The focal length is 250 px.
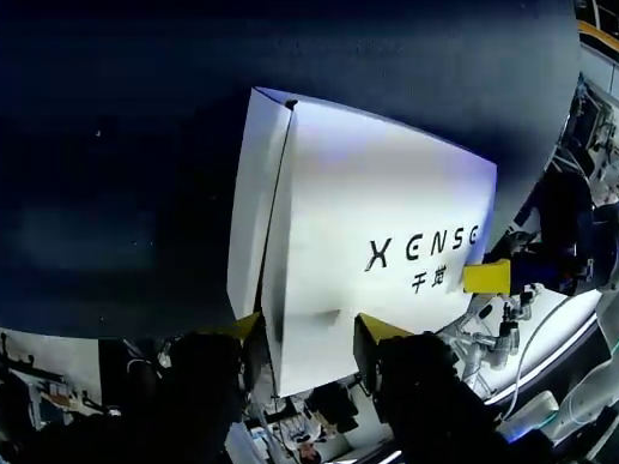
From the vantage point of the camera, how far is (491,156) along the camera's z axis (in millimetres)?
234

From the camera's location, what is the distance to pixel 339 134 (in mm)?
87

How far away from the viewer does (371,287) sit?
0.121m

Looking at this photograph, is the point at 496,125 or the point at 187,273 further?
the point at 496,125

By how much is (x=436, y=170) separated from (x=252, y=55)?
10.8 centimetres

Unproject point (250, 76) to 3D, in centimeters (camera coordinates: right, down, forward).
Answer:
(-2.6, -6.9, 9.5)

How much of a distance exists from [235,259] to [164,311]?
0.094 meters

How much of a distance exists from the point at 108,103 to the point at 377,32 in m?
0.135

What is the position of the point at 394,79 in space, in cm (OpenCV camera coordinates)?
(5.0, -9.0, 12.4)

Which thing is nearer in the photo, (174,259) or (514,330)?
(174,259)

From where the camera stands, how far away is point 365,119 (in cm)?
9.1

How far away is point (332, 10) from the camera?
0.084 metres

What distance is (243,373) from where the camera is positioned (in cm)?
7.7

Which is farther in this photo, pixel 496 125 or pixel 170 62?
pixel 496 125

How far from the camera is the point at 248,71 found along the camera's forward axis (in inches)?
3.66

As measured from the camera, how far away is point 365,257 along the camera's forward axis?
11.2 centimetres

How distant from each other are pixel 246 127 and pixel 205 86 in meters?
0.028
